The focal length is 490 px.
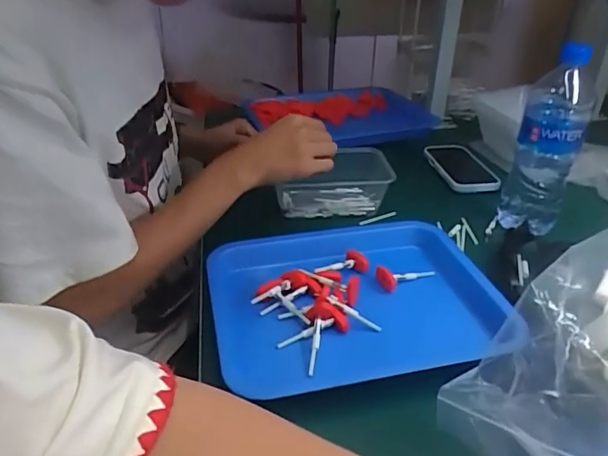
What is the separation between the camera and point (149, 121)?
1.824ft

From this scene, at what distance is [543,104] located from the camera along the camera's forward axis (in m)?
0.604

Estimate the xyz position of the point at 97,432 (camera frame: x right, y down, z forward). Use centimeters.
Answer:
(-9.6, 9.5, 22.9)

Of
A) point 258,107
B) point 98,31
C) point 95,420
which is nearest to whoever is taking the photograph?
point 95,420

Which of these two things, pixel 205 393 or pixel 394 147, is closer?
pixel 205 393

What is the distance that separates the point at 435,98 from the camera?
1.031 meters

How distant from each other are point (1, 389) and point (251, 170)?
0.415 metres

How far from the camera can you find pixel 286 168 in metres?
0.583

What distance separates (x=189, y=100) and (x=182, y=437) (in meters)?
2.053

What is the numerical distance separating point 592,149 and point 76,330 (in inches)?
34.10

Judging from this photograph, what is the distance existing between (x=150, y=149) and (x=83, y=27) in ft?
0.466

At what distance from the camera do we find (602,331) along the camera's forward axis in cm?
37.3

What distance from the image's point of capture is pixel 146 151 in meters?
0.537

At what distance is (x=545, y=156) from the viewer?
59.0 cm

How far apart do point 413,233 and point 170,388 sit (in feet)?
1.349

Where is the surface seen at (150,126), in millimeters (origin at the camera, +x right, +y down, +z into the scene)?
(-175, -115, 563)

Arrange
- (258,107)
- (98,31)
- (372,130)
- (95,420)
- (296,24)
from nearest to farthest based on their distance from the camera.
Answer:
(95,420), (98,31), (372,130), (258,107), (296,24)

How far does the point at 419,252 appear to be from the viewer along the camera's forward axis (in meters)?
0.612

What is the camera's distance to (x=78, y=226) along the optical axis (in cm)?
44.2

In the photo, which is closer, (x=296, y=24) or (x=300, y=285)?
(x=300, y=285)

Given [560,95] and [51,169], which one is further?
[560,95]

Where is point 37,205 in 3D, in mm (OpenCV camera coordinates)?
(-226, -19, 419)

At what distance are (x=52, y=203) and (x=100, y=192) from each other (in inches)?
1.90
